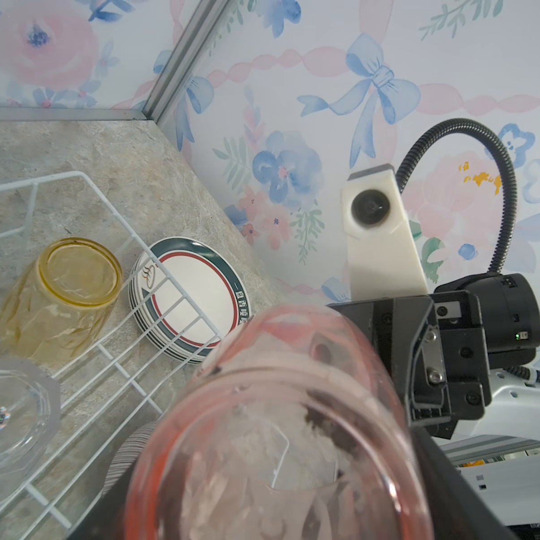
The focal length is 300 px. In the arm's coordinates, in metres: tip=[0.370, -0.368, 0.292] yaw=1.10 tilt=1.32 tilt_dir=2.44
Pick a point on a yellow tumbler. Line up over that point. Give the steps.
Yellow tumbler: pixel (60, 299)
Where the gripper would land: below the image
Gap right in the image ≈ -0.072 m
Gap up in the image ≈ 0.122 m
Image right, in the arm's axes = (cos(yaw), sin(yaw)) = (cos(1.10), sin(1.10)) = (0.454, 0.891)
Image up, in the arm's axes = (-sin(yaw), cos(yaw)) = (-0.891, 0.454)
Move = gap right × image right + gap up × image up = -0.072 × (0.454, 0.891) + 0.122 × (-0.891, 0.454) = (-0.141, -0.009) m
Goal = tip + move = (0.370, -0.368) + (-0.141, -0.009) = (0.229, -0.377) m
Length of the move = √((-0.141)² + (-0.009)²) = 0.141 m
Lined up to begin with (within 0.02 m)? 0.141 ≥ 0.02, so no
